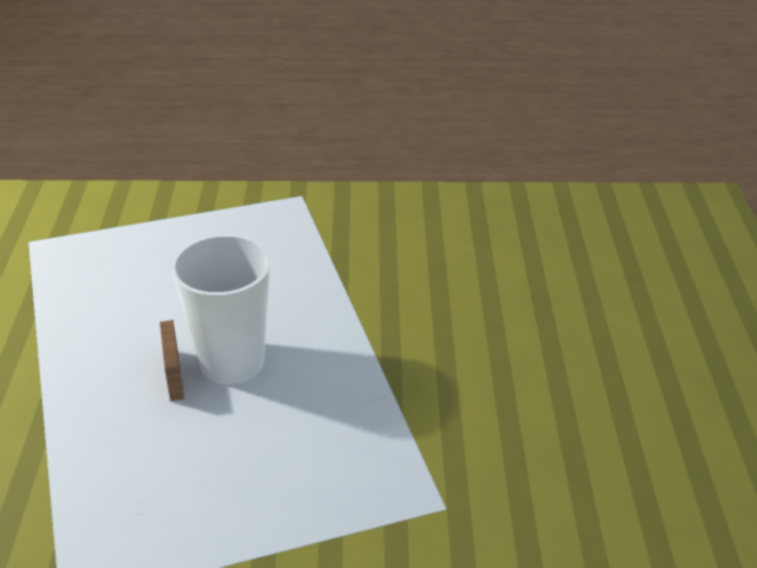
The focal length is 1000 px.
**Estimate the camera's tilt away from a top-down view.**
51 degrees

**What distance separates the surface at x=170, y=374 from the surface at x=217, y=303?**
8.2 cm

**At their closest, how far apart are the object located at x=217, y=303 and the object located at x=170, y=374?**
1.3 cm

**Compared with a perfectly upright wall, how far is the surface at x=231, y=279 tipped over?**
6 degrees

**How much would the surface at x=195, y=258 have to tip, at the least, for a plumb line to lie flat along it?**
6 degrees

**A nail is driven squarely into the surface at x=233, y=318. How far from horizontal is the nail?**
6 degrees

